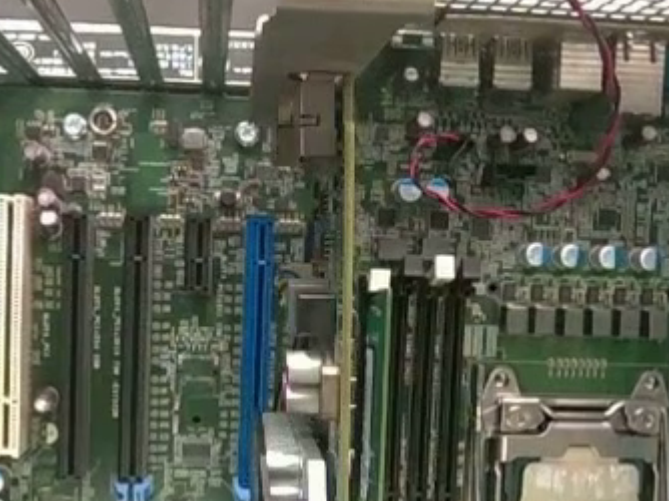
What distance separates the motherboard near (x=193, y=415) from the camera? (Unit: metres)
Around 0.266 m.
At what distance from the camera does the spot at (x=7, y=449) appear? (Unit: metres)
Depth: 0.242 m.
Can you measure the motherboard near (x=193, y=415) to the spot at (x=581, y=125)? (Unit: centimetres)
I'd say 16.9 cm.
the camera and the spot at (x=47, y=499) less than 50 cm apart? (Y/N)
Y
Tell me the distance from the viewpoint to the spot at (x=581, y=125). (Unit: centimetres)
About 28.8 cm from the camera.
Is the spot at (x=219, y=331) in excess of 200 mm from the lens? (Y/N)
Y
